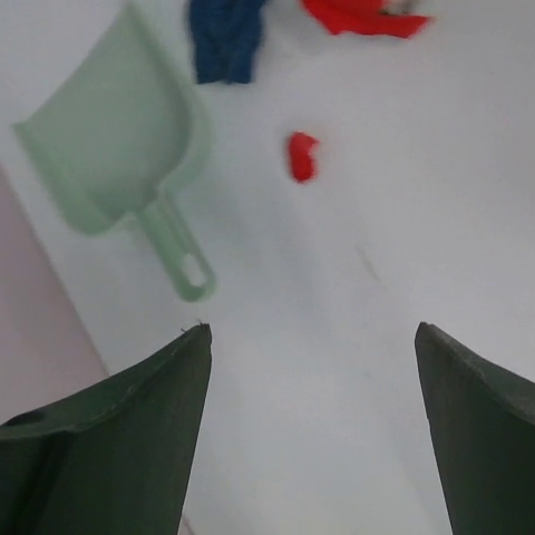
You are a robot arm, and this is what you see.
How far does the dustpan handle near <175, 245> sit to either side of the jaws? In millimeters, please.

left 105 millimeters

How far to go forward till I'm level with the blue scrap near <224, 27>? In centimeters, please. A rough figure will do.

~21 centimeters

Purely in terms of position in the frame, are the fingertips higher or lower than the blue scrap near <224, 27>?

lower

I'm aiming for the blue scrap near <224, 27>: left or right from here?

left

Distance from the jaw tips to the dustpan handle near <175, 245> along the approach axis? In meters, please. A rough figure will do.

~0.14 meters

